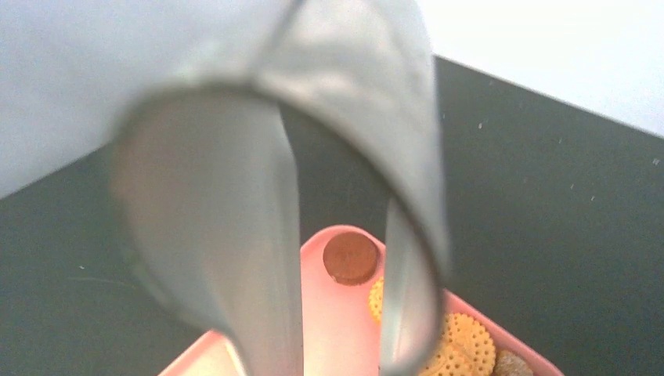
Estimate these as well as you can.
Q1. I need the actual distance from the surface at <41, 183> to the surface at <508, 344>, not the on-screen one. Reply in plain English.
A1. It's about 49.6 cm.

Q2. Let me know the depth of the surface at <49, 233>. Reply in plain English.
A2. Around 33.8 cm.

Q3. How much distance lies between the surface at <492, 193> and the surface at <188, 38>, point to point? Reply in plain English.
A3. 44.7 cm or so.

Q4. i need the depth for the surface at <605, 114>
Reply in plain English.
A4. 40.4 cm from the camera.

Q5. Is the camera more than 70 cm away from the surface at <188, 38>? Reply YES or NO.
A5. NO

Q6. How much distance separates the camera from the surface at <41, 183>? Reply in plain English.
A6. It's 38.8 cm away.

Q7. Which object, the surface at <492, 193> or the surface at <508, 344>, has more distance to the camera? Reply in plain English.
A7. The surface at <492, 193> lies farther out.

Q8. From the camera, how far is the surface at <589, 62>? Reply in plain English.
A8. I'd say 38.7 cm.

